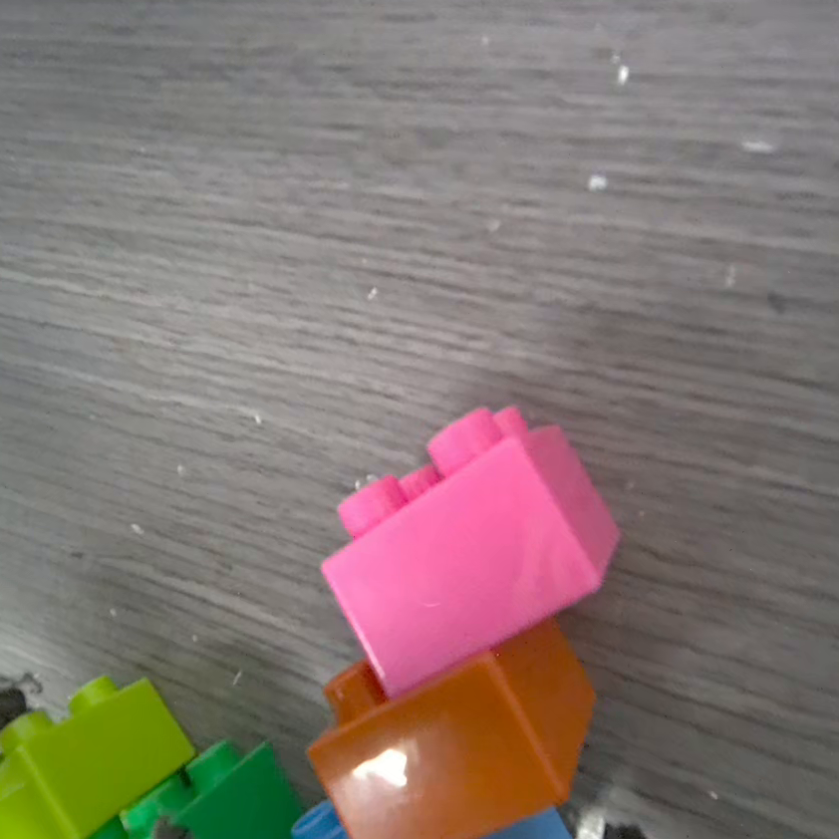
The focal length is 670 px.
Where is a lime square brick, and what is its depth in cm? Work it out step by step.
Pixel: (66, 773)
Edges: (6, 726), (96, 830)
Span in the image = √((96 - 6)² + (830 - 726)²) = 138 px
Actual span ≈ 2.4 cm
Depth = focal length × actual span / span in the image = 670 × 2.4 / 138 = 11.7 cm
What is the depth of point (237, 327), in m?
0.128
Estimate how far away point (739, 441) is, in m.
0.096
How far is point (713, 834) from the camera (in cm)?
10.3
